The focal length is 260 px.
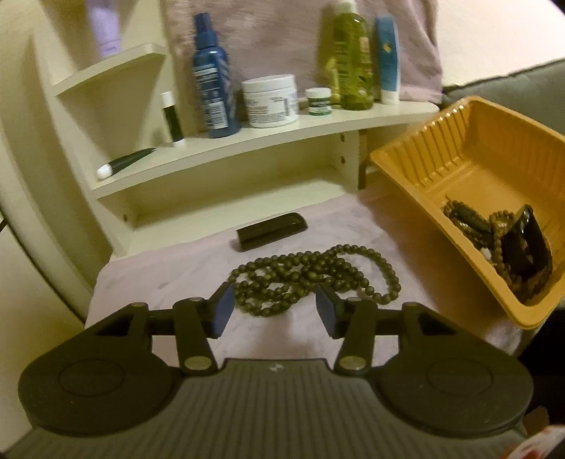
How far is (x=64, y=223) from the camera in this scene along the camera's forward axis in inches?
13.28

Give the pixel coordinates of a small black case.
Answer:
[272,230]

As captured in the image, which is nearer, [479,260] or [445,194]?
[479,260]

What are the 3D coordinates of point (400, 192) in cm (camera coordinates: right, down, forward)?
(15.7, -4.1, 31.1)

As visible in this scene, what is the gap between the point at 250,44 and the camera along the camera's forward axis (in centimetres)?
26.5

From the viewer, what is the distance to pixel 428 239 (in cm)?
23.6

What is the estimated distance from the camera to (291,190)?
36.0cm

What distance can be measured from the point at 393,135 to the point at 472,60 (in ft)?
1.214

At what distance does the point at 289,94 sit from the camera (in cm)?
26.9

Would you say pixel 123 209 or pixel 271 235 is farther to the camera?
pixel 123 209

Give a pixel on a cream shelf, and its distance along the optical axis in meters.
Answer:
[283, 131], 0.271 meters

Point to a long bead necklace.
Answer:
(311, 279)

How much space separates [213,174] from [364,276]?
253mm

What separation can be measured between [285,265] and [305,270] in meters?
0.018

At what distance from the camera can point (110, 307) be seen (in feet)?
0.724

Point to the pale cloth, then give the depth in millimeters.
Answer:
(170, 268), 258 millimeters

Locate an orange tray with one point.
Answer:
[470, 177]

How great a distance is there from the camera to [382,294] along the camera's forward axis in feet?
0.648

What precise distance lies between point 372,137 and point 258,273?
0.217 m

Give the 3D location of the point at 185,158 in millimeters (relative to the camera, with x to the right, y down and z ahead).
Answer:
(-94, -69, 256)

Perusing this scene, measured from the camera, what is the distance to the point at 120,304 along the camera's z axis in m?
0.223

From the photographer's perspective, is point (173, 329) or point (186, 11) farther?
point (186, 11)
